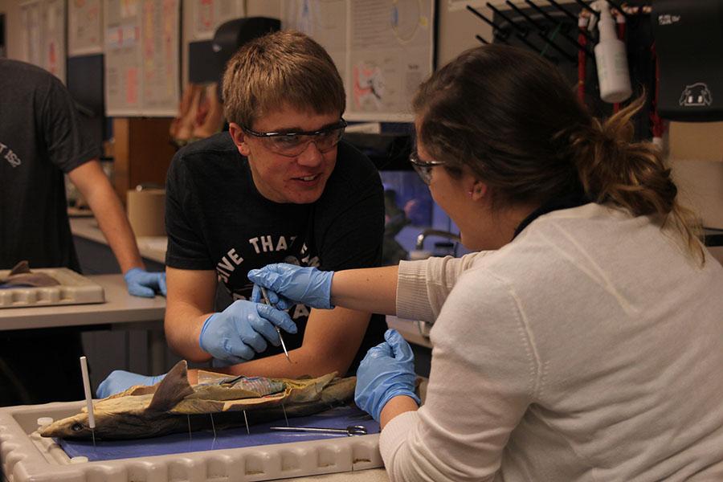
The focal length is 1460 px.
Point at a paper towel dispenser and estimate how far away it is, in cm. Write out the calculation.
Position in the image: (224, 46)
Edge pixels: (188, 73), (276, 18)
Size in the image = sqrt((276 - 188)^2 + (73 - 18)^2) = 104 px
Physical size ≈ 28.2 cm
Depth = focal length * physical size / size in the image = 1460 * 28.2 / 104 = 395.9 cm
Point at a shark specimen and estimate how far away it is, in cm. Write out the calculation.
Position in the image: (202, 403)
Edge pixels: (40, 432), (353, 386)
Size in the image = sqrt((353 - 40)^2 + (432 - 386)^2) = 316 px
Physical size ≈ 39.8 cm
Depth = focal length * physical size / size in the image = 1460 * 39.8 / 316 = 183.9 cm
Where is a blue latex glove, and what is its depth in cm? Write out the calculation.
Position in the image: (243, 331)
Edge pixels: (198, 343), (290, 317)
Size in the image = sqrt((290 - 198)^2 + (343 - 317)^2) = 96 px
Physical size ≈ 13.0 cm
Depth = focal length * physical size / size in the image = 1460 * 13.0 / 96 = 197.7 cm
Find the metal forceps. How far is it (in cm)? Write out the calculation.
Position in the image: (327, 430)
Edge pixels: (269, 427), (365, 431)
Size in the image = sqrt((365 - 269)^2 + (431 - 427)^2) = 96 px
Physical size ≈ 12.2 cm
Depth = focal length * physical size / size in the image = 1460 * 12.2 / 96 = 185.5 cm
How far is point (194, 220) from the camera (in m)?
2.189
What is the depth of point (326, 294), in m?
1.977
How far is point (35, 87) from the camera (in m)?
2.826
